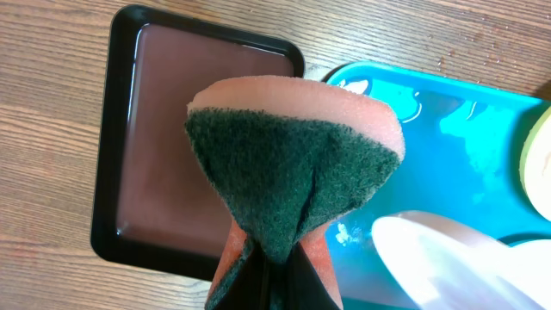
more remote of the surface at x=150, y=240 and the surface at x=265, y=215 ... the surface at x=150, y=240
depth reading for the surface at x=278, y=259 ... 77 millimeters
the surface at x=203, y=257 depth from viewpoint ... 351 millimeters
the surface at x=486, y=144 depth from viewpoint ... 324 millimeters
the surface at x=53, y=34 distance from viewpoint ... 300 millimeters
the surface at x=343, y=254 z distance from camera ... 352 millimeters
